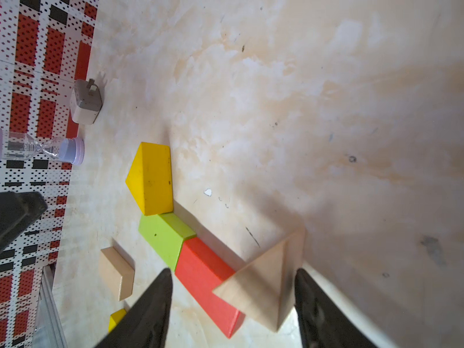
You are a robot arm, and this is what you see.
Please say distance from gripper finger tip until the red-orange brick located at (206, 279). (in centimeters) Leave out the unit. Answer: 4.7
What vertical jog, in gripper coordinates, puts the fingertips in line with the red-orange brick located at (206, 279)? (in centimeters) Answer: 3.4 down
